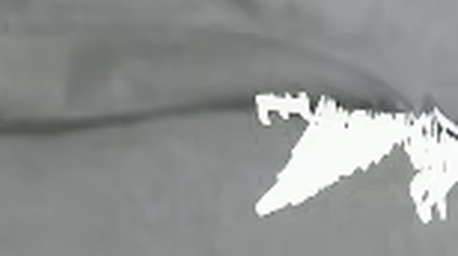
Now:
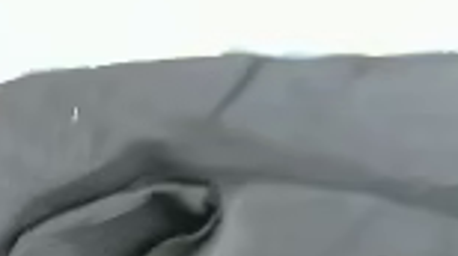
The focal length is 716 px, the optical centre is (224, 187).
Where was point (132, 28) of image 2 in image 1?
out of view
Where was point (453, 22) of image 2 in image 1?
out of view
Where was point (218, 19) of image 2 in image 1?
out of view
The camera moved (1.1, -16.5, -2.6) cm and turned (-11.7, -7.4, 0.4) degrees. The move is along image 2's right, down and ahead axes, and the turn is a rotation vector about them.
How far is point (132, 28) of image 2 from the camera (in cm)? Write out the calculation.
Same point in image 1: out of view, so can't triangulate
Depth by eye ≈ 26.5 cm
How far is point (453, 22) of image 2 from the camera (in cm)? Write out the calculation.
Same point in image 1: out of view, so can't triangulate
Depth by eye ≈ 30.0 cm
